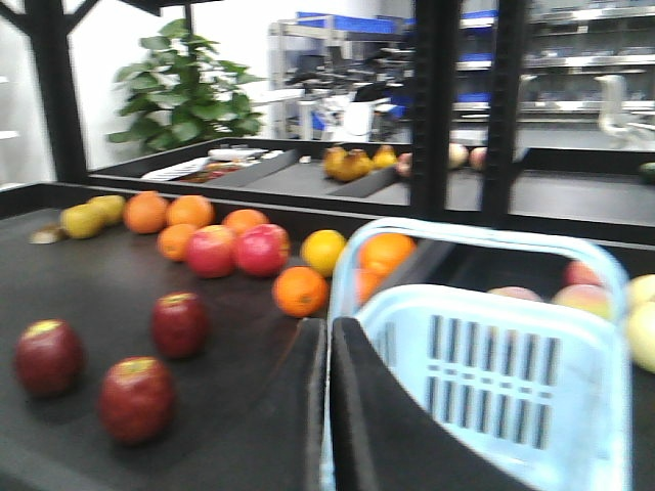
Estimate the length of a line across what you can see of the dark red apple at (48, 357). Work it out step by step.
True size ≈ 8.6 cm
Edges: (36, 321), (60, 393)
Apparent size = sqrt((60 - 36)^2 + (393 - 321)^2) = 76 px
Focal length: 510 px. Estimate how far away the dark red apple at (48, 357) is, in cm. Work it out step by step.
Distance = focal length * true size / apparent size = 510 * 8.6 / 76 = 57.7 cm
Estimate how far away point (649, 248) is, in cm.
76.6
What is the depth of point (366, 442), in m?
0.069
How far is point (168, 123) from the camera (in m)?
2.970
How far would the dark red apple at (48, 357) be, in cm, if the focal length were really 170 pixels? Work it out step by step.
Distance = focal length * true size / apparent size = 170 * 8.6 / 76 = 19.2 cm
